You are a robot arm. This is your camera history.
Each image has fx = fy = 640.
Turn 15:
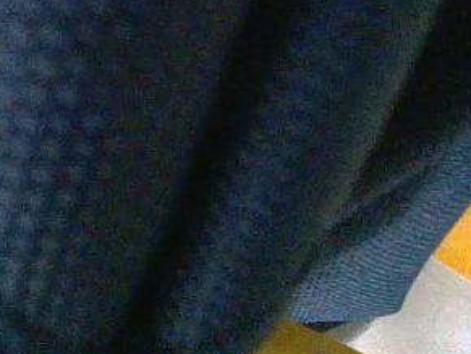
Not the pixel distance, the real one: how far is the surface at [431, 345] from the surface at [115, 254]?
around 8.4 inches
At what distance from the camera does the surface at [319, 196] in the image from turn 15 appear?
around 2.1 inches
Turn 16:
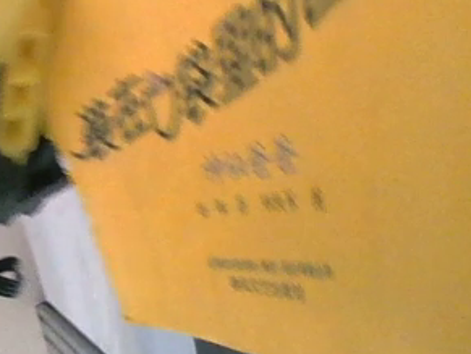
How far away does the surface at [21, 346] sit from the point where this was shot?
around 33.9 inches
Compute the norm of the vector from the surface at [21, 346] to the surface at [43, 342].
around 1.2 inches
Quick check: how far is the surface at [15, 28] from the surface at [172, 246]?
around 2.7 inches
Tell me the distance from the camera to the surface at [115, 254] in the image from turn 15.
around 2.0 inches
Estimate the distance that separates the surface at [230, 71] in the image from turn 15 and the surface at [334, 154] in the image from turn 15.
around 0.4 inches
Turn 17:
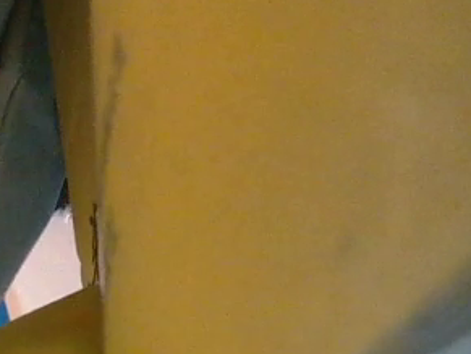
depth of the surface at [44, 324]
around 3.0 inches
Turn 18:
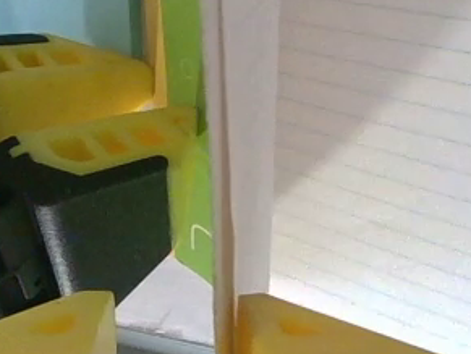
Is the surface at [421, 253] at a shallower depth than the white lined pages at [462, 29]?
nope
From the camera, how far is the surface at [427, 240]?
around 7.6 inches
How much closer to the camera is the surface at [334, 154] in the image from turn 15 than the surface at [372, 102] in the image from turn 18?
5.0 inches
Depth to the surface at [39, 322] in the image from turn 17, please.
around 3.0 inches
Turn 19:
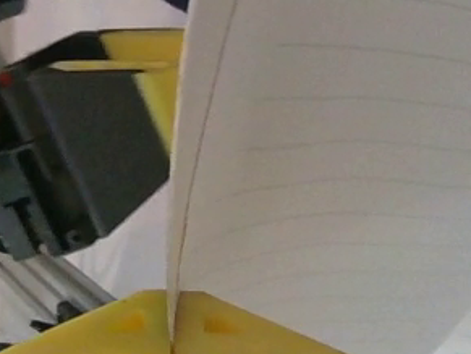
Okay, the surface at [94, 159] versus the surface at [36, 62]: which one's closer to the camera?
the surface at [94, 159]
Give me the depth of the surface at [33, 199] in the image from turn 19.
around 8.6 inches
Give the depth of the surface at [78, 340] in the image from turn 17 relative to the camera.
around 3.0 inches
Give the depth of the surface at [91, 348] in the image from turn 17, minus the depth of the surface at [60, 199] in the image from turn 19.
-5.8 inches
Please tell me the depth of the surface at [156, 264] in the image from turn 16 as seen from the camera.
around 6.8 inches
